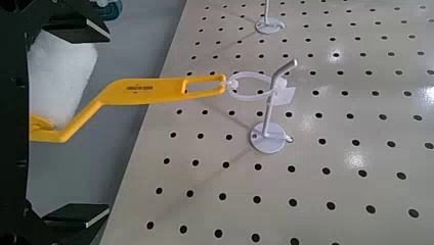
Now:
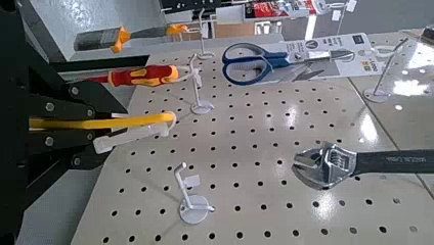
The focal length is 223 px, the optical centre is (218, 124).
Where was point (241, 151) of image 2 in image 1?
[322, 78]
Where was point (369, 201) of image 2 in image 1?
out of view
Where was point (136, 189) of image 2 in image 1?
[196, 112]
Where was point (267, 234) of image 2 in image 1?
[362, 173]
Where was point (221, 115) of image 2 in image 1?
[294, 36]
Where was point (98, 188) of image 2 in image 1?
[153, 108]
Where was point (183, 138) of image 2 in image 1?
[248, 59]
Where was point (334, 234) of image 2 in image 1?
out of view
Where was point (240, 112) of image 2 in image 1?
[318, 33]
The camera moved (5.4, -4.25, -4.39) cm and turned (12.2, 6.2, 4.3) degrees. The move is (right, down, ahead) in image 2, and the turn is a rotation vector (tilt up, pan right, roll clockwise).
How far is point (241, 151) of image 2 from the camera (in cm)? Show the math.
Same point in image 1: (322, 78)
Lens distortion: small
With the camera's turn undone = (322, 78) rotated by (-12.2, -6.2, -4.3) degrees = (290, 121)
Parallax in x = 290 - 241 = 49 px
Pixels from centre = 290 - 218 = 72 px
Depth = (focal length · move right - pixels from centre · move ahead) / parallax = (223 · 5.4 - 72 · (-4.39)) / 49 = (1204.2 - (-316.08)) / 49 = 1520.28 / 49 = 31.0 cm
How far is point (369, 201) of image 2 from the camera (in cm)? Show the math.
Same point in image 1: out of view, so can't triangulate
Estimated depth ≈ 24.3 cm
